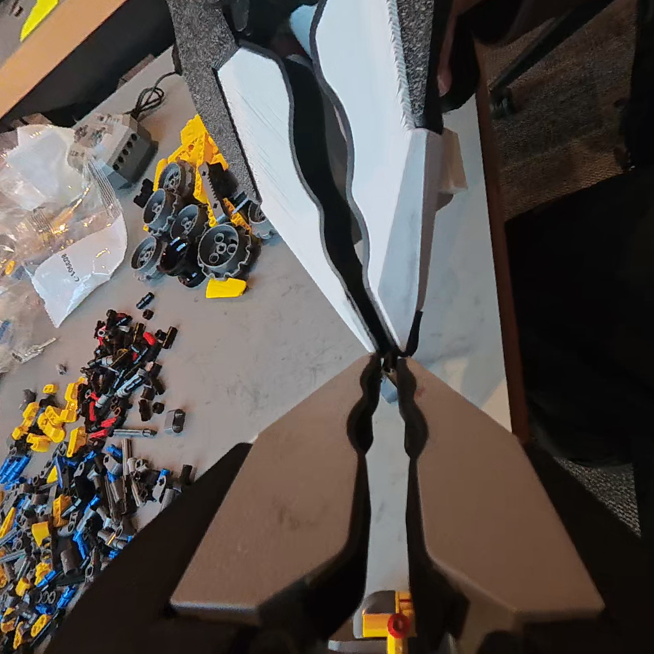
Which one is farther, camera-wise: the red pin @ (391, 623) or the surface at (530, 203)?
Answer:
surface at (530, 203)
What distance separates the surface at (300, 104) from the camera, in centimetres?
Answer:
14.9
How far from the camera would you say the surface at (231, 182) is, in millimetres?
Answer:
350
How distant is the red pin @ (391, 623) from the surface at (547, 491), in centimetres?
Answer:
9.5
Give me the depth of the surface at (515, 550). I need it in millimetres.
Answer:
63
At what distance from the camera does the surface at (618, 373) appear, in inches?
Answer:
10.3
